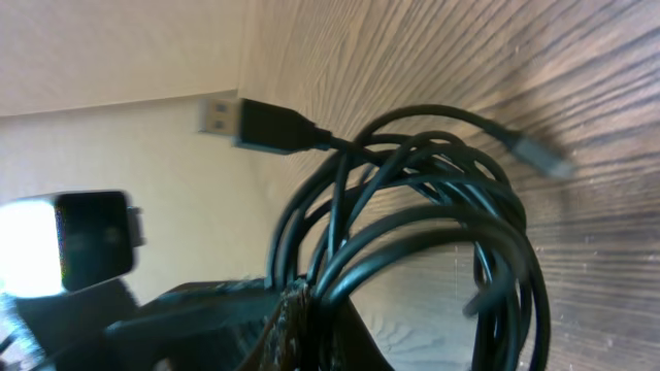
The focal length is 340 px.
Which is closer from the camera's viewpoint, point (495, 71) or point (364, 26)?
point (495, 71)

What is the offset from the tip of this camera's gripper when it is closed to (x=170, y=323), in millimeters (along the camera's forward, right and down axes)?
(34, -61, 19)

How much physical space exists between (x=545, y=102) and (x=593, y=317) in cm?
10.7

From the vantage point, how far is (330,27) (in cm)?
32.6

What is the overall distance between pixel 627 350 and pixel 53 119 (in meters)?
1.11

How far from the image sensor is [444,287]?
0.872 ft

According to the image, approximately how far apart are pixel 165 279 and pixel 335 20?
2.546ft

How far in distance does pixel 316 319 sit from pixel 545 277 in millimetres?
160

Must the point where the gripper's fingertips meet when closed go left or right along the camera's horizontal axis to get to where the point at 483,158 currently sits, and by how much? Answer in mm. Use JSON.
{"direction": "right", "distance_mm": 81}

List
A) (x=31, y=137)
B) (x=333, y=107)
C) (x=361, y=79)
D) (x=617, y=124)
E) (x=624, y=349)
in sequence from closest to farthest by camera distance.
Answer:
(x=617, y=124) → (x=624, y=349) → (x=361, y=79) → (x=333, y=107) → (x=31, y=137)

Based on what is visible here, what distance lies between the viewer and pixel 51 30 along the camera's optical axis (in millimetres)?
558

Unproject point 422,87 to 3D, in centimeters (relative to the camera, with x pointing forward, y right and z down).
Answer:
(22.9, 6.5, -6.6)

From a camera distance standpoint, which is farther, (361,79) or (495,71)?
(361,79)

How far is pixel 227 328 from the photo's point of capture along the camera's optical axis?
0.438 feet

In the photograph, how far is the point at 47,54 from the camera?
1.998 ft

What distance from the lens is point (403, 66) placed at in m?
0.24

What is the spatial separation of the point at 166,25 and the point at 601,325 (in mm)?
721

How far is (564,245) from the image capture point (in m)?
0.17

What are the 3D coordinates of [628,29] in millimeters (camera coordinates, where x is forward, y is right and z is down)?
(121, 110, -56)

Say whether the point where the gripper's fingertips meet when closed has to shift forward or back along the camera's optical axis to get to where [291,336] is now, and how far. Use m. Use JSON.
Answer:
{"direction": "back", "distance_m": 0.029}

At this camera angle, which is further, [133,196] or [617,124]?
[133,196]

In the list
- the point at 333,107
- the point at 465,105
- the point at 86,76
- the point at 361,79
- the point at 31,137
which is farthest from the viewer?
the point at 31,137

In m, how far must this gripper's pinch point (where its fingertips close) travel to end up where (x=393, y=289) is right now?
0.28

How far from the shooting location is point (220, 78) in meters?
0.84

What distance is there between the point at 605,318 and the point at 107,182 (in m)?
0.98

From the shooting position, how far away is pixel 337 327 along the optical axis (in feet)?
0.23

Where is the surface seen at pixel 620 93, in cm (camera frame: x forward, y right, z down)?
(12.8, 11.3, -3.5)
